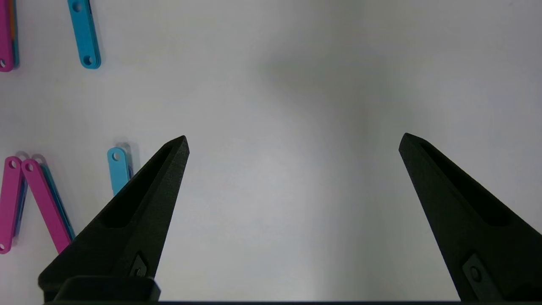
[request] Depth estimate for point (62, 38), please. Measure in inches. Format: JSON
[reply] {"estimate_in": 11.3}
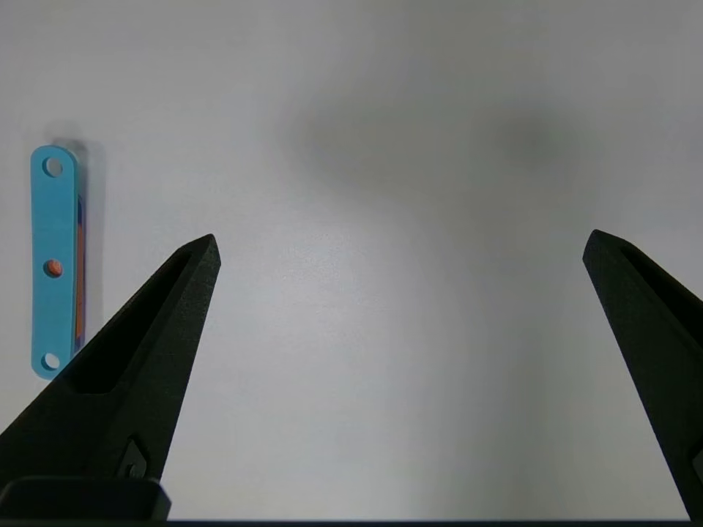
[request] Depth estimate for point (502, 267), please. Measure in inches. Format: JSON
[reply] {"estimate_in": 9.8}
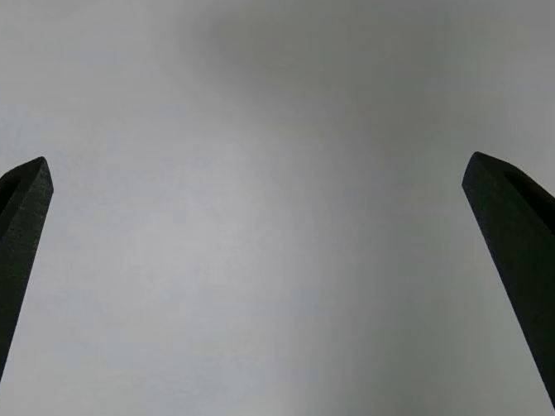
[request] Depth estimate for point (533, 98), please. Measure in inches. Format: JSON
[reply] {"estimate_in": 11.2}
